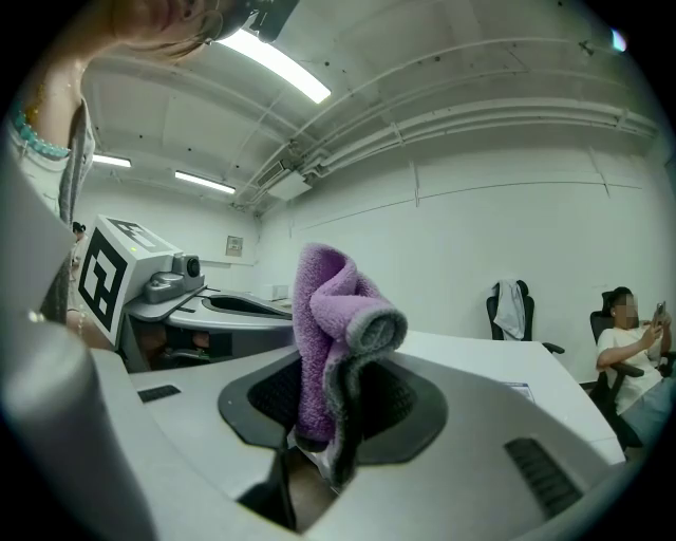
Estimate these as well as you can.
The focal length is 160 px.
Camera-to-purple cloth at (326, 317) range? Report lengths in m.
Measured from the camera, the purple cloth at (326, 317) is 0.08 meters away.
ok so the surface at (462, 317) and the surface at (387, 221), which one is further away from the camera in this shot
Depth comparison of the surface at (462, 317) and the surface at (387, 221): the farther is the surface at (387, 221).
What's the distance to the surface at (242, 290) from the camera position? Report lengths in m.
Along the camera's viewing axis, the surface at (242, 290) is 4.20 meters out.
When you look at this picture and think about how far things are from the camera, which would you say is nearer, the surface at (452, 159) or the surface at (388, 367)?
In the comparison between the surface at (452, 159) and the surface at (388, 367), the closer to the camera is the surface at (388, 367).
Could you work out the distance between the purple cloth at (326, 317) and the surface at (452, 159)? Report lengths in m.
The estimated distance from the surface at (452, 159) to the purple cloth at (326, 317) is 2.40 meters.
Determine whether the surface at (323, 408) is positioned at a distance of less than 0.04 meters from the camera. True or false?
false
